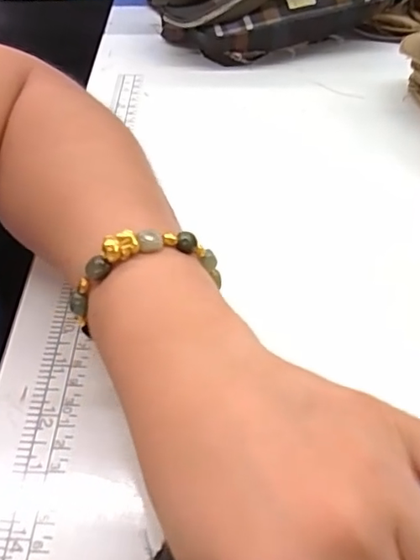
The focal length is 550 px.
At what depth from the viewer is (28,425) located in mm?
264

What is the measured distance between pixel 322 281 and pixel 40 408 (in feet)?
0.801

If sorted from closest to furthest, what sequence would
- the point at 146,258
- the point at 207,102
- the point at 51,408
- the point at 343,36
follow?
the point at 146,258
the point at 51,408
the point at 207,102
the point at 343,36

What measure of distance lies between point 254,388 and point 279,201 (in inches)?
10.44

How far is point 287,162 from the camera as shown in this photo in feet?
1.405

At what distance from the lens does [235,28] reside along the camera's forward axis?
43.8 centimetres

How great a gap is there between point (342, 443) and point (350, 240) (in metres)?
0.271

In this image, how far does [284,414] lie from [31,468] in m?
0.128

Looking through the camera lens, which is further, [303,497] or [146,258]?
[146,258]

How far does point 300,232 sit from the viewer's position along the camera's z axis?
43.4cm

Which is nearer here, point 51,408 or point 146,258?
point 146,258

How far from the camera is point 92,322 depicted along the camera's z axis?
23.2 centimetres

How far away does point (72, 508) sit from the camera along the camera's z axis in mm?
242

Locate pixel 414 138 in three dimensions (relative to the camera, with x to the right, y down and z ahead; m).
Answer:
(0.153, -0.108, 0.401)

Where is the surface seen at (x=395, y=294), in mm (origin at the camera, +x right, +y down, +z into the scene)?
(138, 8, 417)

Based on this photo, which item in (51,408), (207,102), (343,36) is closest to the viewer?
(51,408)

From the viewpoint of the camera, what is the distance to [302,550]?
0.512 feet

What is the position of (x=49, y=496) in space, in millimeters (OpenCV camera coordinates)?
(-68, 89, 245)

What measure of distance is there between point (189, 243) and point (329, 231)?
210 mm

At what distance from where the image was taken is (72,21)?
581 millimetres

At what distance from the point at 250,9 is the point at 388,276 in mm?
247

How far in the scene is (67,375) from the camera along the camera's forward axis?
0.279 m

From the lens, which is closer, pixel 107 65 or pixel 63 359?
pixel 63 359
